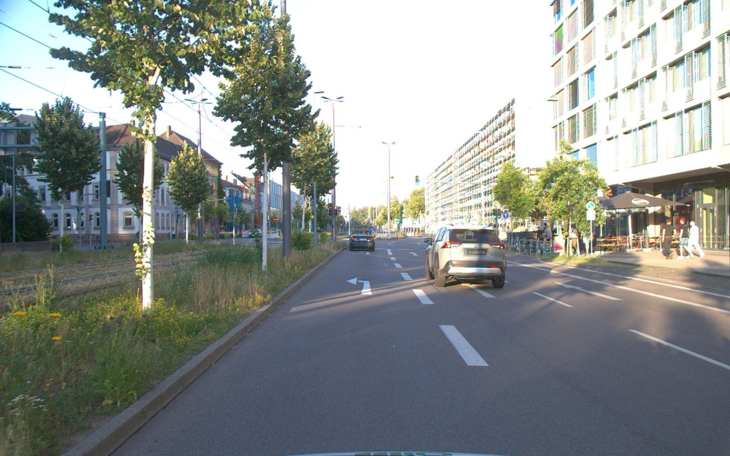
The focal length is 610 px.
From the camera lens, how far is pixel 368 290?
50.9 feet

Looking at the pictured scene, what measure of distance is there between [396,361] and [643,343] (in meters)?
3.84

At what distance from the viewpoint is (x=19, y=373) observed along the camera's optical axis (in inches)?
182

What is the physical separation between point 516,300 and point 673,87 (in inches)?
1082

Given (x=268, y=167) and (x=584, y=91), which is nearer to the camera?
(x=268, y=167)

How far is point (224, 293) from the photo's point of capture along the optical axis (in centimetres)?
1202

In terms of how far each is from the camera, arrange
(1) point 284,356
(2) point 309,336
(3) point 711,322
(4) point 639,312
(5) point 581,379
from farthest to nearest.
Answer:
(4) point 639,312 > (3) point 711,322 > (2) point 309,336 > (1) point 284,356 > (5) point 581,379

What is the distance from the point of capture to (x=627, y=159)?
138 feet

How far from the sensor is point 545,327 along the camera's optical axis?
9962 mm

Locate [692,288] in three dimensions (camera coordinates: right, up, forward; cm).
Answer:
(917, -175, 1754)

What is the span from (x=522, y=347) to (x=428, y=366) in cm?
185

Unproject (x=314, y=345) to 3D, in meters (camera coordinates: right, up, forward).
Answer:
(-0.74, -1.53, 8.10)

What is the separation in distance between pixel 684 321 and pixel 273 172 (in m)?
12.3

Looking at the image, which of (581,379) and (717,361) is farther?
(717,361)

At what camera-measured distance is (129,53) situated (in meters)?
8.56

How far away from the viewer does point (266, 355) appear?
7.35m

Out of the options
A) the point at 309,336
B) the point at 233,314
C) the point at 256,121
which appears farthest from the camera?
the point at 256,121

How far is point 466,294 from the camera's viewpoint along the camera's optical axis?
48.6 feet

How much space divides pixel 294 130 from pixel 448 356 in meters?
12.9

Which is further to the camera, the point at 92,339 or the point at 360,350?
the point at 360,350

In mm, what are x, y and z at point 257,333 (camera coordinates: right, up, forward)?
(-1641, -1508, 8906)

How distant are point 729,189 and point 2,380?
140 feet

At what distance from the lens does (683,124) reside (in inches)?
1330
